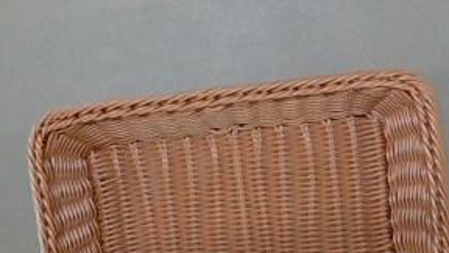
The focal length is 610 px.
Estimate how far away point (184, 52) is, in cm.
56.1
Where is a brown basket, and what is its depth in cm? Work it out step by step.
Pixel: (251, 227)
Edge pixels: (42, 251), (446, 208)
Span in the image = √((446 - 42)² + (251 - 208)²) = 406 px
Real span ≈ 33.9 cm
Depth = focal length · real span / span in the image = 610 · 33.9 / 406 = 50.9 cm
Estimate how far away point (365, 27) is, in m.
0.555
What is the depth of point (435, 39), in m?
0.554
